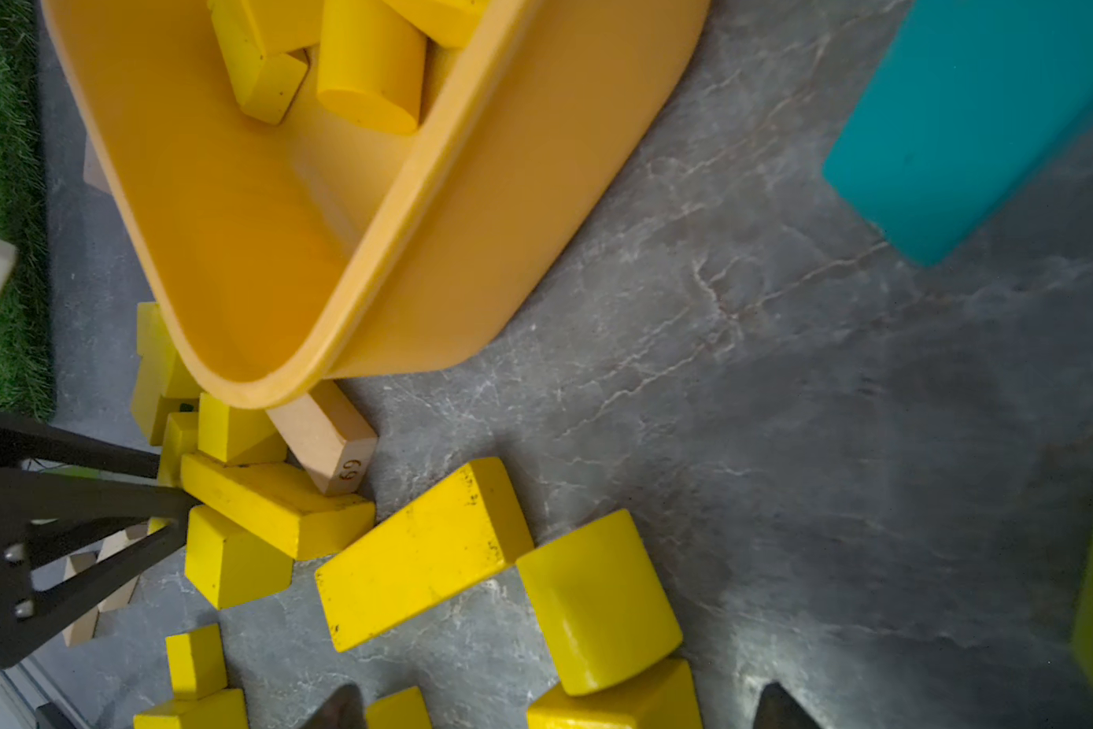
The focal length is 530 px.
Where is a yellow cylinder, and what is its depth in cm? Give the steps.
Location: (369, 87)
Endpoints: (320, 43), (424, 54)
Apparent span = √((424 − 320)² + (54 − 43)²) = 105 px
True span ≈ 3.0 cm
Distance = focal length × true span ÷ apparent span = 530 × 3.0 ÷ 105 = 15.1 cm
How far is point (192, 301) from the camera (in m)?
0.141
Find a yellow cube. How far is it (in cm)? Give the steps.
Location: (594, 590)
Endpoints: (542, 630), (658, 579)
Apparent span = √((658 − 542)² + (630 − 579)²) = 127 px
True span ≈ 2.8 cm
Distance = focal length × true span ÷ apparent span = 530 × 2.8 ÷ 127 = 11.7 cm
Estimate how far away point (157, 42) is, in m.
0.197
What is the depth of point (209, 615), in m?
0.280
